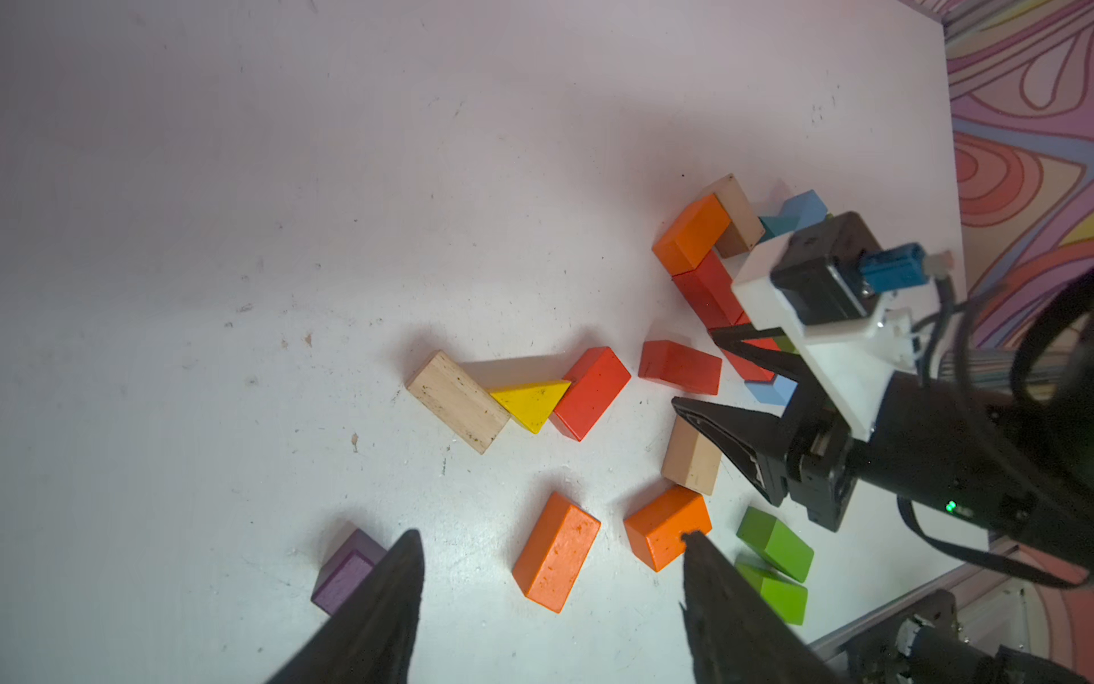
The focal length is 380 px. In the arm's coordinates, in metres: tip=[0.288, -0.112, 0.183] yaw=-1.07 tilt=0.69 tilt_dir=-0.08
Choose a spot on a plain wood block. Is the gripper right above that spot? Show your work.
Plain wood block: at (693, 457)
Where the gripper would land: (441, 442)
Offset right in the image ≈ 0.187 m
Offset up in the image ≈ -0.019 m
Image right, in the arm's axes = (cos(yaw), sin(yaw)) = (cos(-1.07), sin(-1.07)) = (0.480, -0.877)
Image up, in the arm's axes = (-sin(yaw), cos(yaw)) = (0.877, 0.480)
Move = offset right · image right + offset up · image up = 0.187 · (0.480, -0.877) + (-0.019) · (0.877, 0.480) = (0.073, -0.173) m
New position = tip + move = (0.288, -0.112) + (0.073, -0.173) = (0.361, -0.285) m
Distance to move = √(0.073² + (-0.173)²) = 0.188 m
Lined up (within 0.02 m)? 0.188 ≥ 0.02, so no
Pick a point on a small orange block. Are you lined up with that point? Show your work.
Small orange block: at (674, 516)
Where the gripper would land: (441, 442)
Offset right in the image ≈ 0.167 m
Offset up in the image ≈ -0.059 m
Image right, in the arm's axes = (cos(yaw), sin(yaw)) = (cos(-1.07), sin(-1.07)) = (0.480, -0.877)
Image up, in the arm's axes = (-sin(yaw), cos(yaw)) = (0.877, 0.480)
Move = offset right · image right + offset up · image up = 0.167 · (0.480, -0.877) + (-0.059) · (0.877, 0.480) = (0.028, -0.175) m
New position = tip + move = (0.288, -0.112) + (0.028, -0.175) = (0.316, -0.287) m
Distance to move = √(0.028² + (-0.175)²) = 0.177 m
Lined up (within 0.02 m)? 0.177 ≥ 0.02, so no
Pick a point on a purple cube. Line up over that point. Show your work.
Purple cube: at (359, 554)
Where the gripper would land: (441, 442)
Offset right in the image ≈ -0.046 m
Offset up in the image ≈ -0.049 m
Image right, in the arm's axes = (cos(yaw), sin(yaw)) = (cos(-1.07), sin(-1.07)) = (0.480, -0.877)
Image up, in the arm's axes = (-sin(yaw), cos(yaw)) = (0.877, 0.480)
Move = offset right · image right + offset up · image up = -0.046 · (0.480, -0.877) + (-0.049) · (0.877, 0.480) = (-0.065, 0.017) m
New position = tip + move = (0.288, -0.112) + (-0.065, 0.017) = (0.223, -0.095) m
Distance to move = √((-0.065)² + 0.017²) = 0.067 m
Lined up to begin with (within 0.02 m)? 0.067 ≥ 0.02, so no
